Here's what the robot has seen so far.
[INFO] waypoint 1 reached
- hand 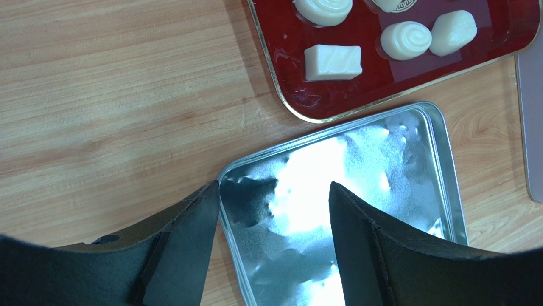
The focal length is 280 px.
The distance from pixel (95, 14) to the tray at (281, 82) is 11.2 cm.
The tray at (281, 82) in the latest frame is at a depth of 17.6 cm.
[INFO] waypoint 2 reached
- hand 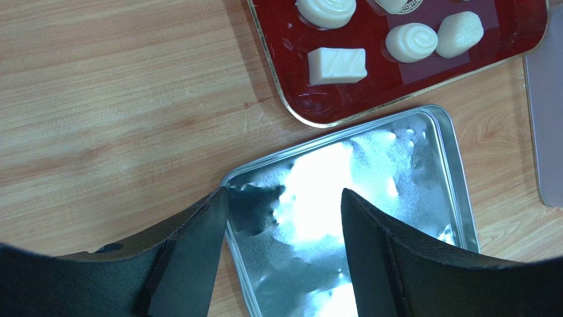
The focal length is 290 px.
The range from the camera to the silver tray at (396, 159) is 21.7 cm.
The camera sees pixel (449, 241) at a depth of 23.6 cm.
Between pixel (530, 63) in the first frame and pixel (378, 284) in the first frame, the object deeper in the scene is pixel (530, 63) in the first frame.
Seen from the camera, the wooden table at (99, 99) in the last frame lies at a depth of 15.8 cm.
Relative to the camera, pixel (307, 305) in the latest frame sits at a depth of 20.2 cm.
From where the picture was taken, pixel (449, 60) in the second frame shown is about 22.4 cm away.
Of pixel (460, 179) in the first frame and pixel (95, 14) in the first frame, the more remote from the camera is pixel (460, 179) in the first frame.
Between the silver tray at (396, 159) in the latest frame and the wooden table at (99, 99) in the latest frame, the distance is 20.0 cm.
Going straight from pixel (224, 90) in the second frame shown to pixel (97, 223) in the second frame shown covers 10.7 cm.
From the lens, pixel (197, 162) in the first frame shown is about 17.5 cm away.
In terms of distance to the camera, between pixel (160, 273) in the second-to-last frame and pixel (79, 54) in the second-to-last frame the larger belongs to pixel (79, 54) in the second-to-last frame.
